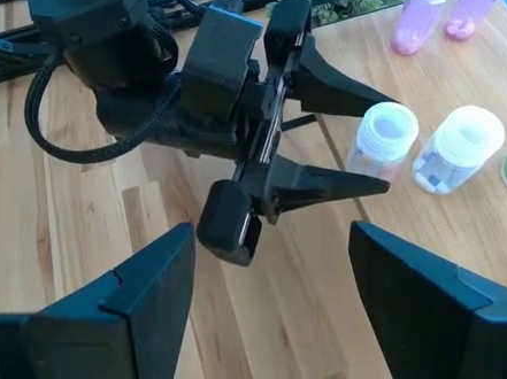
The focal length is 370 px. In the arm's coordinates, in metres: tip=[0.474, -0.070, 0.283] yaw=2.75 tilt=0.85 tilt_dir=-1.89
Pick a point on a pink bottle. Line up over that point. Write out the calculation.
Pink bottle: pixel (459, 30)
Where the gripper would land: (279, 329)
Error right in the image ≈ 0.157 m
Error up in the image ≈ 0.213 m
Image right, in the arm's axes = (cos(yaw), sin(yaw)) = (cos(2.75), sin(2.75)) = (-0.924, 0.382)
Image up, in the arm's axes = (-sin(yaw), cos(yaw)) = (-0.382, -0.924)
Move = error right × image right + error up × image up = 0.157 × (-0.924, 0.382) + 0.213 × (-0.382, -0.924) = (-0.226, -0.137) m
Target = tip + move = (0.474, -0.070) + (-0.226, -0.137) = (0.248, -0.207) m
Length of the move = √((-0.226)² + (-0.137)²) = 0.264 m
Lined up already (within 0.02 m)? 0.264 ≥ 0.02, so no
